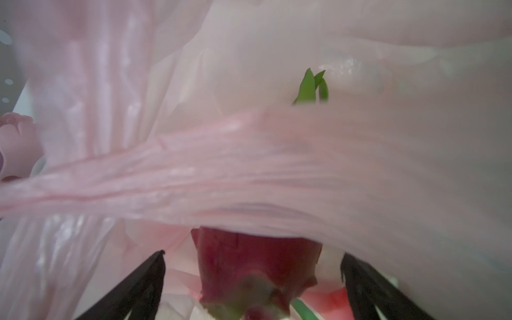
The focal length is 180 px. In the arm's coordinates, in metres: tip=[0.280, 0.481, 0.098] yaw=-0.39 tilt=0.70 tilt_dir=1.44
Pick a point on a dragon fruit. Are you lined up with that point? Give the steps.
Dragon fruit: at (256, 272)
Where the gripper would land if lowered straight down: (253, 260)
Gap right in the image ~ 0.002 m
Gap up in the image ~ -0.006 m
Image right, in the arm's axes = (cos(yaw), sin(yaw)) = (cos(-0.39), sin(-0.39)) = (0.925, -0.380)
Image up, in the arm's axes = (-sin(yaw), cos(yaw)) = (0.380, 0.925)
Move = gap right * image right + gap up * image up = 0.002 * (0.925, -0.380) + (-0.006) * (0.380, 0.925) = (0.000, -0.006) m
Target = tip + move = (0.280, 0.481) + (0.000, -0.006) = (0.280, 0.475) m
Distance to move = sqrt(0.000**2 + (-0.006)**2) = 0.006 m
Lined up (within 0.02 m)? 0.006 < 0.02, so yes
